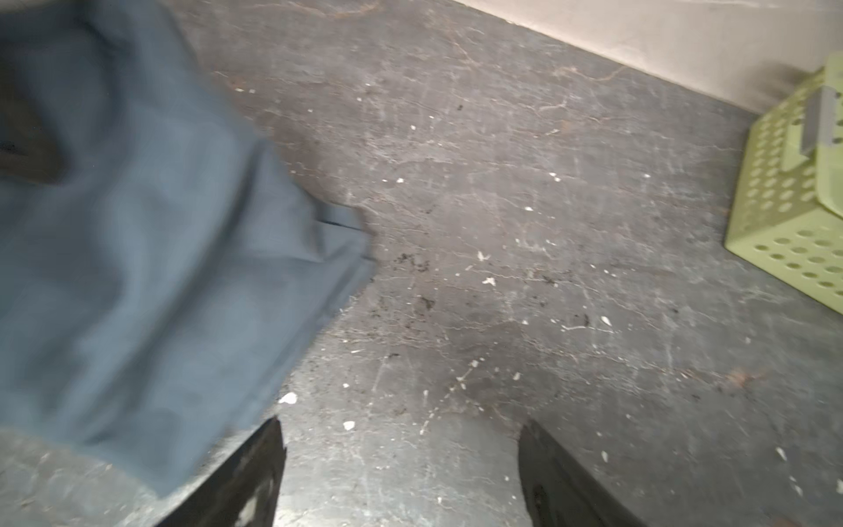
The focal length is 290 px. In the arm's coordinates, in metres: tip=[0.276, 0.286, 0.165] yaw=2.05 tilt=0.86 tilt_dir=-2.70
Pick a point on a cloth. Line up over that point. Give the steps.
Cloth: at (180, 269)
Where the gripper would land: (391, 408)
Offset right in the picture: about -0.125 m
Offset up in the picture: about 0.073 m
Picture right, in the arm's axes = (cos(yaw), sin(yaw)) = (cos(2.05), sin(2.05)) = (-0.461, 0.887)
Picture up, in the arm's axes = (-sin(yaw), cos(yaw)) = (-0.887, -0.461)
Move = offset right * picture right + offset up * picture up = -0.125 * (-0.461, 0.887) + 0.073 * (-0.887, -0.461) = (-0.007, -0.145) m
New position = tip + move = (0.276, 0.286) + (-0.007, -0.145) = (0.269, 0.141) m
Length of the move = sqrt((-0.007)^2 + (-0.145)^2) = 0.145 m
Lined up to begin with (within 0.02 m)? 0.145 >= 0.02, so no
